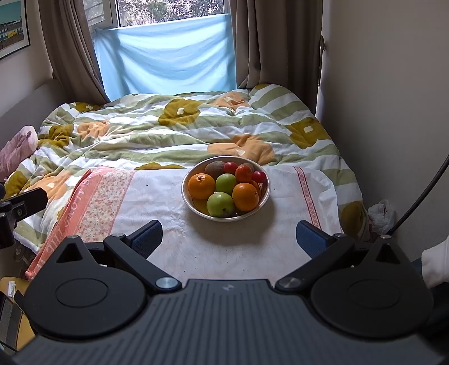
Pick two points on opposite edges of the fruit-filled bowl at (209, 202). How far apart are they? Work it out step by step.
Actual size ≈ 19.8 cm
Opposite edges: (181, 188), (270, 188)
Apparent size = 270 - 181 = 89 px
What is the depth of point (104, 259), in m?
0.08
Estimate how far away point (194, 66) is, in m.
1.49
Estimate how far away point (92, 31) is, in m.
1.17
